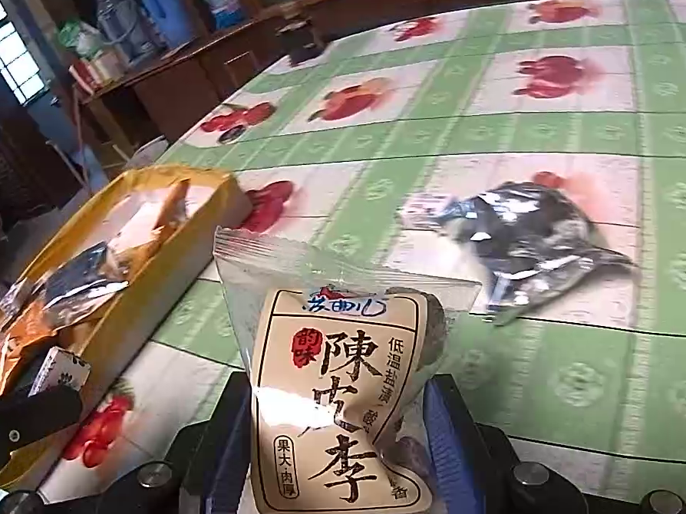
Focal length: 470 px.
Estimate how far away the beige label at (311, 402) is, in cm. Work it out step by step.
Real size ~ 3.5 cm
Edge pixels: (253, 403), (398, 402)
Size in pixels = sqrt((398 - 253)**2 + (403 - 402)**2) = 145 px
Depth = focal length * real size / size in pixels = 470 * 3.5 / 145 = 11.3 cm
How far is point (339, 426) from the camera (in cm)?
10.4
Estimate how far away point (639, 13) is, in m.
0.39
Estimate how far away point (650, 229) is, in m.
0.21
